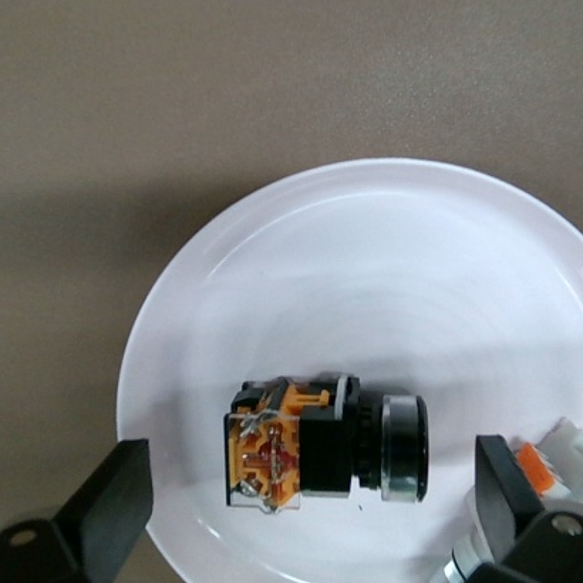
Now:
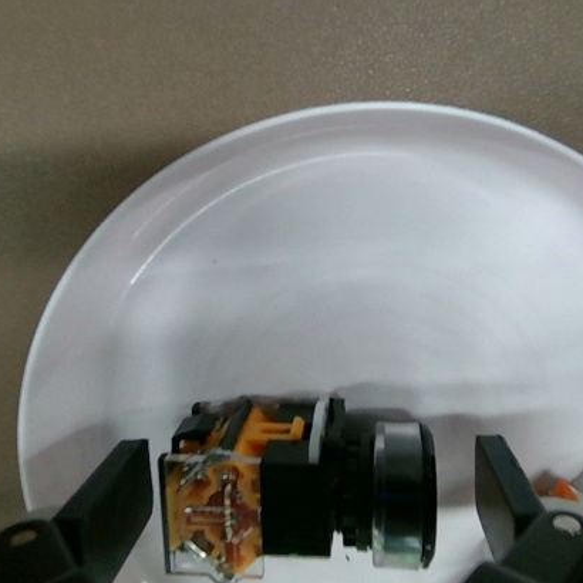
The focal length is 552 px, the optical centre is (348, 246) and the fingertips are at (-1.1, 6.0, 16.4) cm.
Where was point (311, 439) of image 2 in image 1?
[336, 404]
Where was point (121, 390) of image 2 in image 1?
[191, 370]
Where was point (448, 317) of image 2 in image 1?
[438, 315]
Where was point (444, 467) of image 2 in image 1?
[435, 432]
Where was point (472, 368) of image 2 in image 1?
[456, 354]
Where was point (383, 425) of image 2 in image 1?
[388, 398]
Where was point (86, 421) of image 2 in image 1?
[164, 394]
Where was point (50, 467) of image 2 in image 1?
[138, 430]
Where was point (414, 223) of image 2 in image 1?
[412, 245]
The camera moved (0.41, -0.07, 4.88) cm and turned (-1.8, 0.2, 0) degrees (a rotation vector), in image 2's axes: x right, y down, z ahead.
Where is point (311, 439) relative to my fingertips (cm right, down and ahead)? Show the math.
In image 1: (336, 404)
Lens distortion: small
Corrected for the turn = (336, 404) rotated by (1.8, -0.2, 0) degrees = (334, 385)
Shift in y = 385 - 439 = -54 px
Pixels from centre = 385 - 246 = 139 px
Depth = (focal length · move down - pixels from centre · move ahead) / shift = (552 · (-0.07) - 139 · 4.88) / (-54) = (-38.64 - 678.32) / (-54) = -716.96 / (-54) = 13.3 cm
Right of the camera = (x - centre x) · depth / focal length = (311 - 348) · 13.3 / 552 = -0.9 cm
Down from the camera = (y - centre y) · depth / focal length = (439 - 246) · 13.3 / 552 = 4.7 cm
From the fingertips = (right, down, depth) - fingertips = (-0.9, 4.7, 13.3) - (-1.1, 6.0, 16.4) = (0.2, -1.3, -3.1) cm
Between the fingers? maybe
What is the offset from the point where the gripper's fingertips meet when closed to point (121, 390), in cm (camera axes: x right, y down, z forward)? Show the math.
In image 1: (191, 370)
Lens distortion: small
Corrected for the turn = (191, 370) rotated by (1.8, -0.2, 0) degrees = (190, 352)
Shift in x = 190 - 121 = 69 px
Pixels from centre = 190 - 348 = -158 px
Depth = (focal length · move right - pixels from centre · move ahead) / shift = (552 · 0.41 - (-158) · 4.88) / 69 = (226.32 - (-771.04)) / 69 = 997.36 / 69 = 14.5 cm
Right of the camera = (x - centre x) · depth / focal length = (121 - 348) · 14.5 / 552 = -6.0 cm
Down from the camera = (y - centre y) · depth / focal length = (390 - 246) · 14.5 / 552 = 3.8 cm
From the fingertips = (right, down, depth) - fingertips = (-6.0, 3.8, 14.5) - (-1.1, 6.0, 16.4) = (-4.9, -2.2, -1.9) cm
Between the fingers? no
